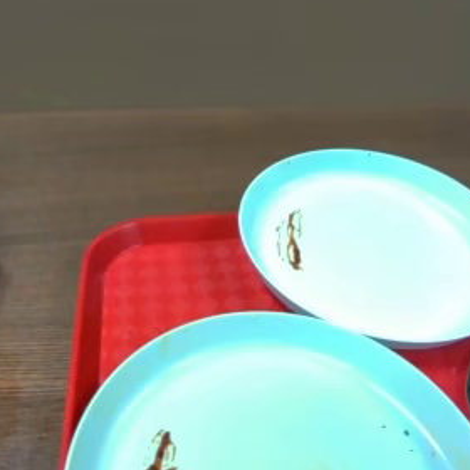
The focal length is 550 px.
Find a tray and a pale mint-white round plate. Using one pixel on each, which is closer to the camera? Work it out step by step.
Tray: pixel (170, 274), depth ≈ 36.9 cm
Pale mint-white round plate: pixel (259, 390), depth ≈ 27.9 cm
Compare the depths: 27.9 < 36.9
Answer: pale mint-white round plate
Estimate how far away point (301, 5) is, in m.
0.582
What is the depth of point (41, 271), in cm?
37.3
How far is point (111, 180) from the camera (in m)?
0.479
